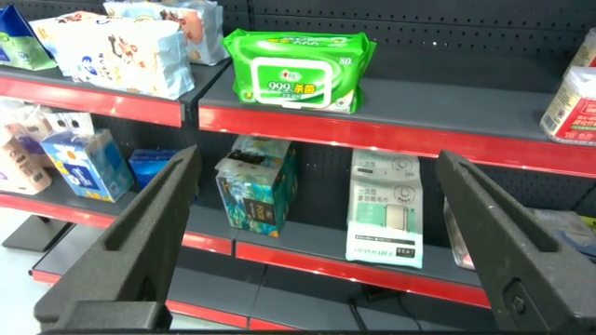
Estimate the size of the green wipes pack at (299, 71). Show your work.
Physical span ≈ 18.1 cm
Opposite edges: (234, 70), (363, 73)
Span in the image = sqrt((363 - 234)^2 + (73 - 70)^2) = 129 px
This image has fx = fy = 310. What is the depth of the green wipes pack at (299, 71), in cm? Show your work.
Depth = focal length * physical span / span in the image = 310 * 18.1 / 129 = 43.5 cm
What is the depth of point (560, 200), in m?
0.79
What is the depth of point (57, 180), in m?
0.86
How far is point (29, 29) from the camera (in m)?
0.54
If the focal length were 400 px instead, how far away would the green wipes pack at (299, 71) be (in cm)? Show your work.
Depth = focal length * physical span / span in the image = 400 * 18.1 / 129 = 56.1 cm
